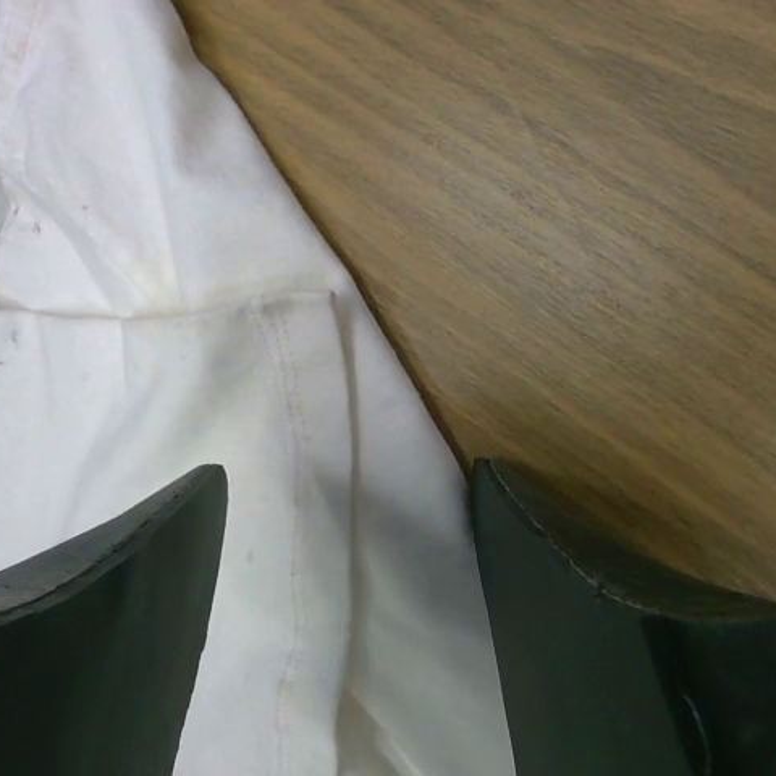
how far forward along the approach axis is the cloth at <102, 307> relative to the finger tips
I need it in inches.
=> Approximately 2.6 inches
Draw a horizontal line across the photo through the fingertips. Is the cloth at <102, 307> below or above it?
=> Above
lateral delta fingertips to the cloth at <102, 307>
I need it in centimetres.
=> Left: 7.8 centimetres
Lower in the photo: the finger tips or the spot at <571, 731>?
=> The spot at <571, 731>
